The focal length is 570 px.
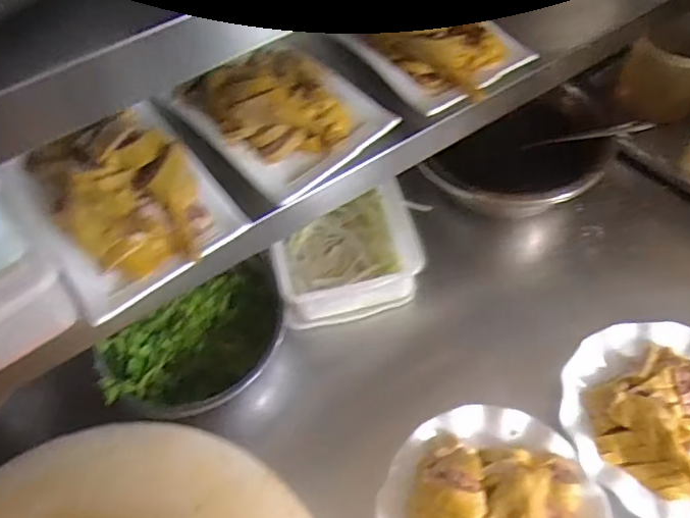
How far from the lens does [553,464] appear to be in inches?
22.57

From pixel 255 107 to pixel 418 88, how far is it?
17.4 centimetres

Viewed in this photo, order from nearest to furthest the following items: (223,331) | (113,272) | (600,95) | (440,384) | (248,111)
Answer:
(113,272) → (248,111) → (223,331) → (600,95) → (440,384)

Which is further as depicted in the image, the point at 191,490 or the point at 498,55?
the point at 498,55

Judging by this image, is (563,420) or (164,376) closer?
(563,420)

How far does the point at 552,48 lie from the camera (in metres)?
0.693

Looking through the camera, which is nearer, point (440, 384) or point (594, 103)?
point (594, 103)

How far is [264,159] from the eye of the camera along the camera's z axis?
558 millimetres

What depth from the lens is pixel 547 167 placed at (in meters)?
0.792

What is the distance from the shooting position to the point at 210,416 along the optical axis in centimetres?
66.5

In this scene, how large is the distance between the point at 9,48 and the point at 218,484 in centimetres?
48.8

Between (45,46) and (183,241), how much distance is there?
31.4 cm

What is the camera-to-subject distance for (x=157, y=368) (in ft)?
2.208

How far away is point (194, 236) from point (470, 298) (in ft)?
1.957

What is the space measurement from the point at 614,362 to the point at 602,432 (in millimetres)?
86

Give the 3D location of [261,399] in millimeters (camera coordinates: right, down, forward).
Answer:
(-105, 177, 721)

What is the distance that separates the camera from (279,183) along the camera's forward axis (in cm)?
54.6

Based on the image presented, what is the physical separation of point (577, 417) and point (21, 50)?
2.313ft

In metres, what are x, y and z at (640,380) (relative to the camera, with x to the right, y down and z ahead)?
(0.320, 0.132, 0.604)

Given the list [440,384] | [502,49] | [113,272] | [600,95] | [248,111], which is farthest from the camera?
[440,384]

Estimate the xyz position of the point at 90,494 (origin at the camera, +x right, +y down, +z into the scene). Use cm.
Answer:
(-24.7, 22.8, 56.0)

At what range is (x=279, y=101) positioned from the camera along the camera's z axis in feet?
1.816

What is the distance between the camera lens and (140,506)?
54.9cm
